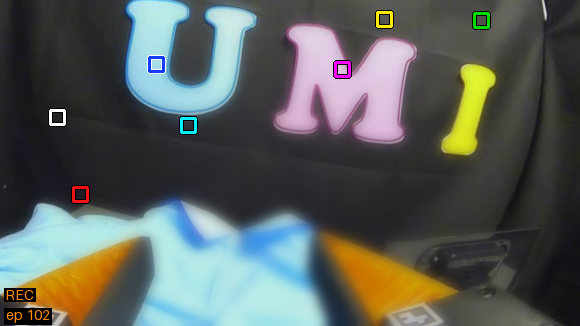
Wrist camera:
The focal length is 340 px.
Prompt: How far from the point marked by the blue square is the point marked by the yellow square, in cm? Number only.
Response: 64.0

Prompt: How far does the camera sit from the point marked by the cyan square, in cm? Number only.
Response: 80.2

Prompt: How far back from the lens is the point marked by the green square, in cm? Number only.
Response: 91.3

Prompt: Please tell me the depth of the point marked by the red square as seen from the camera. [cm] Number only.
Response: 78.8

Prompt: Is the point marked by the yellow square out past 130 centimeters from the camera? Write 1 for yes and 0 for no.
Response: 0

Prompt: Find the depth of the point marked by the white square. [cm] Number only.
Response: 72.5

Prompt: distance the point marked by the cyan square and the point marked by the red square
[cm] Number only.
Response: 38.2

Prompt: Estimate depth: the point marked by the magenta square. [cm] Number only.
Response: 84.9

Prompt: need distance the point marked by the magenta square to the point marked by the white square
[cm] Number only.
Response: 77.4

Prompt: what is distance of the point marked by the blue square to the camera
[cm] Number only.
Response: 74.7

